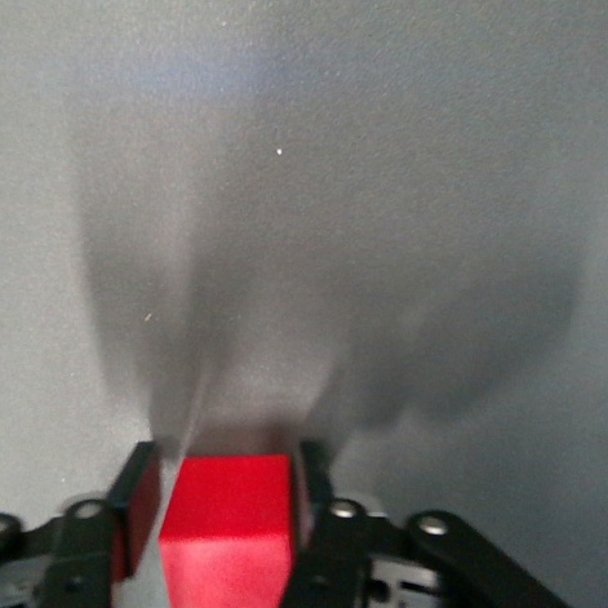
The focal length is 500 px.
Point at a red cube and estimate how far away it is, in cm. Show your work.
Pixel: (227, 531)
Edges: (160, 531), (293, 531)
Apparent size = 293 − 160 = 133 px
Actual size ≈ 3.5 cm
Distance = focal length × actual size / apparent size = 500 × 3.5 / 133 = 13.2 cm
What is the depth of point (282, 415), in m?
0.156
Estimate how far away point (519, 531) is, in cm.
16.3
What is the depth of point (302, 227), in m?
0.138
